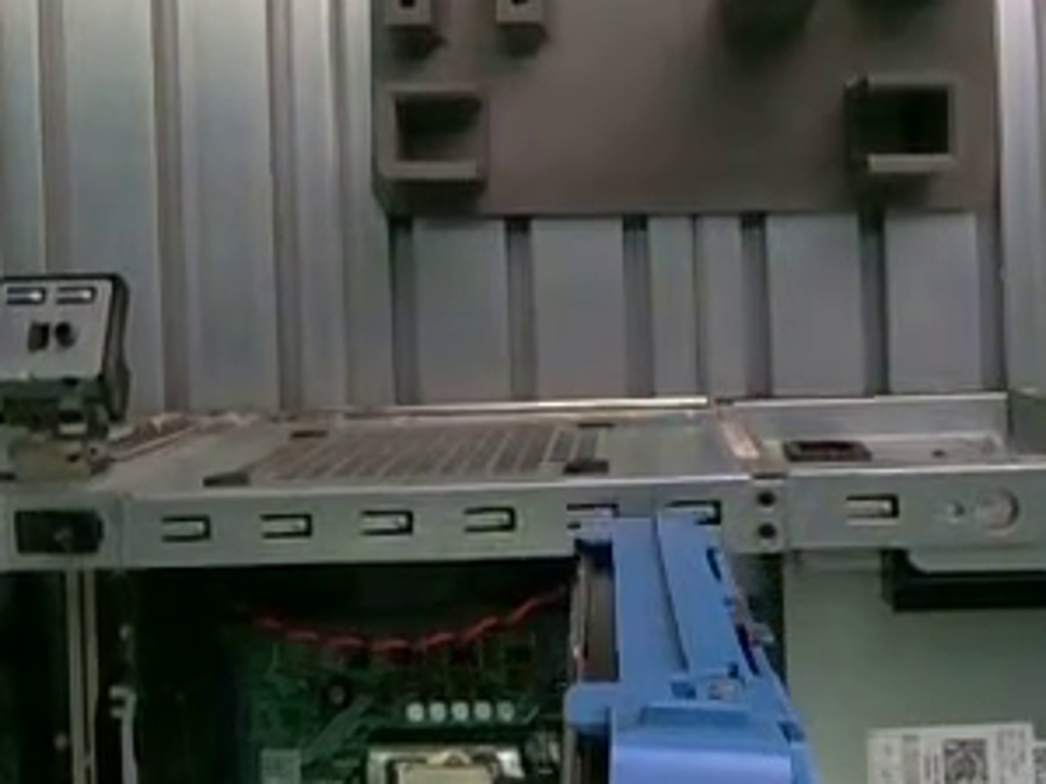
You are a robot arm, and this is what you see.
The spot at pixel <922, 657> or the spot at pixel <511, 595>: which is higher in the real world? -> spot at pixel <922, 657>
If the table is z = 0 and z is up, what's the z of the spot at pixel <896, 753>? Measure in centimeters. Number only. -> 15.7
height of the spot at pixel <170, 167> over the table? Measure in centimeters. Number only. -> 0.0
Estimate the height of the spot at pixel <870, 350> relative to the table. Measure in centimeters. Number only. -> 0.0
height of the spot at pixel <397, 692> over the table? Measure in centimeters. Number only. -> 1.9
